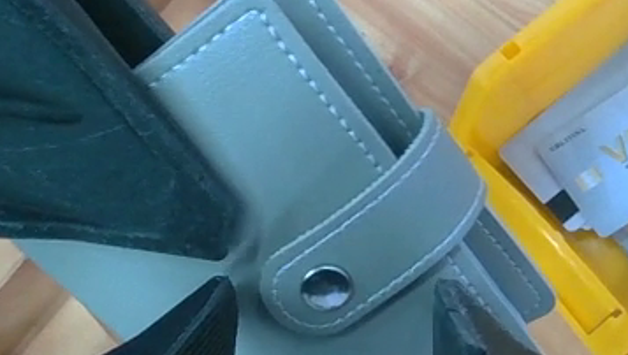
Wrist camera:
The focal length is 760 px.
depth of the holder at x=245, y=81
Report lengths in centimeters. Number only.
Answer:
13.2
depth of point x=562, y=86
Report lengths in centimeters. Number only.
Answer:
34.4
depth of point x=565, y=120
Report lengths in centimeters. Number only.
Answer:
34.7
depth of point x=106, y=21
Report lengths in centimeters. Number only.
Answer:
13.8
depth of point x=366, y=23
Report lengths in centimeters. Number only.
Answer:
42.0
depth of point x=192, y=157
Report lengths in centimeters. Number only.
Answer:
13.5
